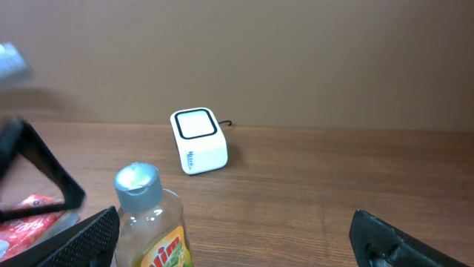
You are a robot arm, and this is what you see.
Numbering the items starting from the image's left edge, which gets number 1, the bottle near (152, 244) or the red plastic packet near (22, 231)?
the red plastic packet

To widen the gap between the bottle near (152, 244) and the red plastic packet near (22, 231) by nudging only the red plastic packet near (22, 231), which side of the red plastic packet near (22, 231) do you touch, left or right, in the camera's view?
right

